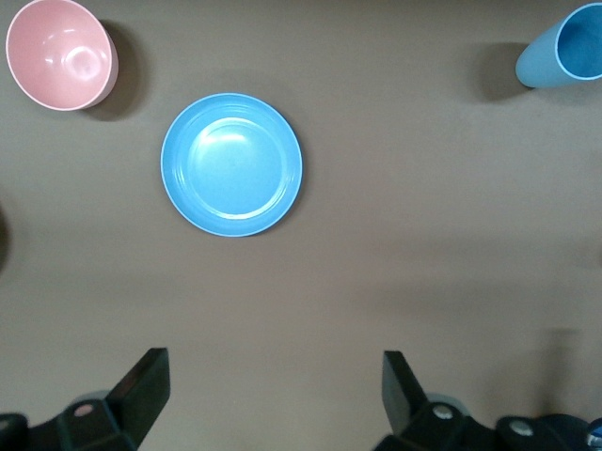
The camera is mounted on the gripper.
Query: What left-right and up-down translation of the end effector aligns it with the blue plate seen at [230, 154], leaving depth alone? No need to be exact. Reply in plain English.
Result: Jog 9 centimetres left and 12 centimetres up.
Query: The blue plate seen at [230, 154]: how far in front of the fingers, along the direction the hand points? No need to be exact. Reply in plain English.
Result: 38 centimetres forward.
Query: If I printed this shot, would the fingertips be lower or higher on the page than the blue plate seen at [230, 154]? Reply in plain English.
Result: In the shot, the fingertips appear lower than the blue plate seen at [230, 154].
